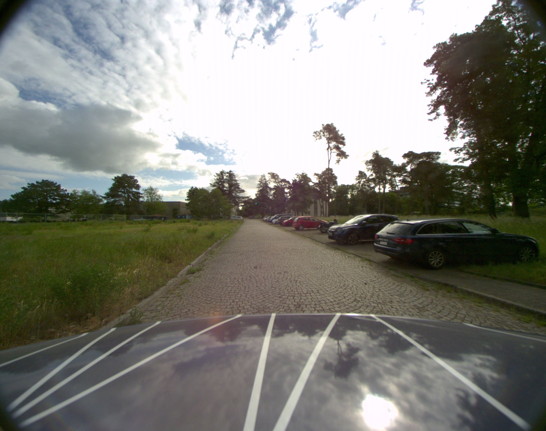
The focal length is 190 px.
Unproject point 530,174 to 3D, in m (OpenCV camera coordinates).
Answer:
(26.54, -4.42, 19.84)

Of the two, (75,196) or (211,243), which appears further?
(75,196)

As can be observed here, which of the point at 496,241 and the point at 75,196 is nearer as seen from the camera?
the point at 496,241

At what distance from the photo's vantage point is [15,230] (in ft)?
61.5

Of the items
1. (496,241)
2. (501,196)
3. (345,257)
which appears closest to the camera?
(496,241)

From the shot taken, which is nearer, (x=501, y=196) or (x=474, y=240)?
(x=474, y=240)

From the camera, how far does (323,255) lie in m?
8.06

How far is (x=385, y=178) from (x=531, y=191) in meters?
37.1

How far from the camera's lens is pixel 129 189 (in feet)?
243

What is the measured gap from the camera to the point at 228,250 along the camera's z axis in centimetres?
971

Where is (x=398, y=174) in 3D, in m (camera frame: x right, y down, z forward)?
(37.81, -13.13, 58.53)

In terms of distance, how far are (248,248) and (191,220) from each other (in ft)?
126

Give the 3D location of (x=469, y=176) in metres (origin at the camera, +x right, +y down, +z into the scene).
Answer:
(20.10, -4.21, 19.70)

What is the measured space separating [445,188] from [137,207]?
336ft

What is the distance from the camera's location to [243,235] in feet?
54.8

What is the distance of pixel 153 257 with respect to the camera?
6405 millimetres

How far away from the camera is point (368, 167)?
189 feet

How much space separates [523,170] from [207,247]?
31.6 m

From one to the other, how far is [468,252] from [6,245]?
61.6ft

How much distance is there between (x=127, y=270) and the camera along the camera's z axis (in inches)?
187

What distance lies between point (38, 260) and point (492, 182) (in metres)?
32.5

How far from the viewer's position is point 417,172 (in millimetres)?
51829

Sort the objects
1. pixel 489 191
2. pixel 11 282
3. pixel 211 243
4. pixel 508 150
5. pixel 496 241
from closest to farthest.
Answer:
1. pixel 11 282
2. pixel 496 241
3. pixel 211 243
4. pixel 489 191
5. pixel 508 150
